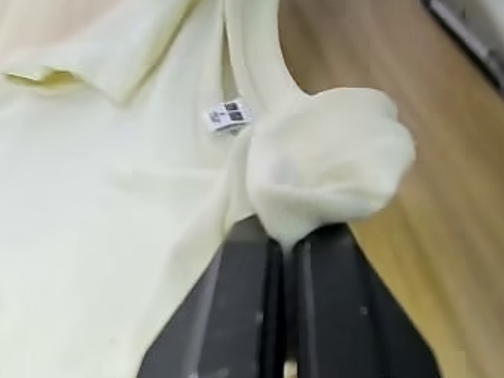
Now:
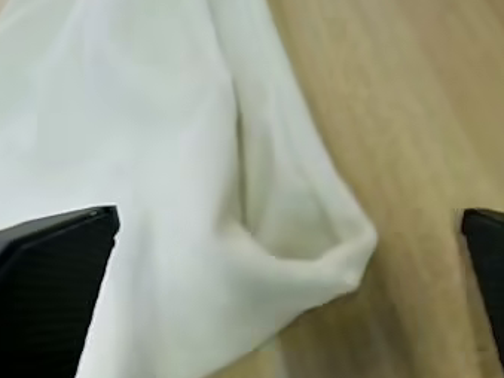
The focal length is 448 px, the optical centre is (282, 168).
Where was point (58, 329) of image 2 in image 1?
on the gripper
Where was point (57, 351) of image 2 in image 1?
on the gripper
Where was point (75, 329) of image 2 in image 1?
on the gripper
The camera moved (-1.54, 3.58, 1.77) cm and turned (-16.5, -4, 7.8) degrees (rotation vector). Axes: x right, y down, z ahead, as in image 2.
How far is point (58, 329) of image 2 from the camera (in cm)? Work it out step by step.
Match in image 1: it moves with the camera, so can't triangulate
Estimated depth ≈ 7.7 cm
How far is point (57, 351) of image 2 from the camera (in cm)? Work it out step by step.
Match in image 1: it moves with the camera, so can't triangulate
Estimated depth ≈ 7.6 cm
